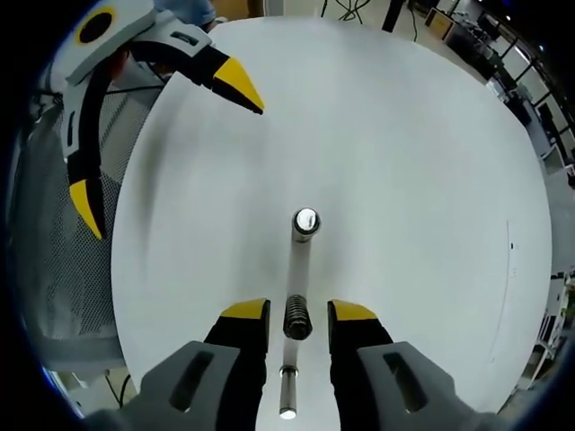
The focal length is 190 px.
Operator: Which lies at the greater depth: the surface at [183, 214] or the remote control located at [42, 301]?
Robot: I'd need a view that shows the remote control, and this one doesn't.
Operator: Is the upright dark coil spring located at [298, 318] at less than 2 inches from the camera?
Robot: No.
